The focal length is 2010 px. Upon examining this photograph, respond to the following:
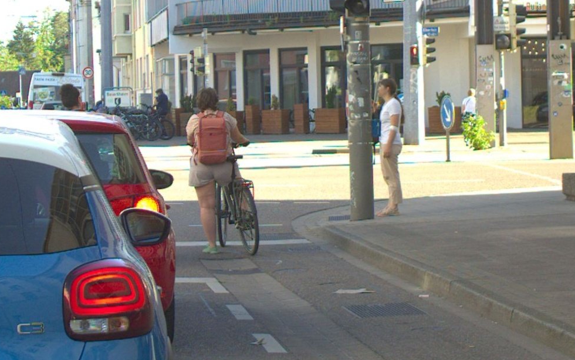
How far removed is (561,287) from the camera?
14.7 meters

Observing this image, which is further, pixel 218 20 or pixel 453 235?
pixel 218 20

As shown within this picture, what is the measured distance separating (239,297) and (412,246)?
3.09 m

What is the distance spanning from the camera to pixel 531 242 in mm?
18571

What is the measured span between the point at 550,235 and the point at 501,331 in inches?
233

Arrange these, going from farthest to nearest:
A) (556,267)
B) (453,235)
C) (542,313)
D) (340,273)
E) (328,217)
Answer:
(328,217)
(453,235)
(340,273)
(556,267)
(542,313)

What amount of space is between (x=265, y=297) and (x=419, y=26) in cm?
5258

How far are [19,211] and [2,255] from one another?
0.78 feet

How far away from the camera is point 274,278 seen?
18.1m

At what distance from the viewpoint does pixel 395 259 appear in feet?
60.1

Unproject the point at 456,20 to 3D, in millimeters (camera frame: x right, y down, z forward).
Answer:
(5371, -5055, 64292)

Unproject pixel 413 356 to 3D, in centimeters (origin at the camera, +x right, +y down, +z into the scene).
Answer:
(76, 106, 1223)

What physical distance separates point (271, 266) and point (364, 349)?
653 centimetres

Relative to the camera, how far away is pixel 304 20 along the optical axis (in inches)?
2653

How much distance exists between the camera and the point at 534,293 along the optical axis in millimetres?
14334

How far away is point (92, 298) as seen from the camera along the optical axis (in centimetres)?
590

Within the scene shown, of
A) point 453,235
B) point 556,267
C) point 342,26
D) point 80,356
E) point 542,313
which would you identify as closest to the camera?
point 80,356

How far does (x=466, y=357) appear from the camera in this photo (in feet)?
38.7

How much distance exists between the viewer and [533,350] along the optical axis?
12.2m

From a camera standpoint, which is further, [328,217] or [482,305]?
[328,217]

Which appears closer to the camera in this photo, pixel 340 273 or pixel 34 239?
pixel 34 239

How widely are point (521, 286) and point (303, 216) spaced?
35.0ft

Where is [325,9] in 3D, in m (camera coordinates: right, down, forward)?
(1.41, -6.24, 74.21)
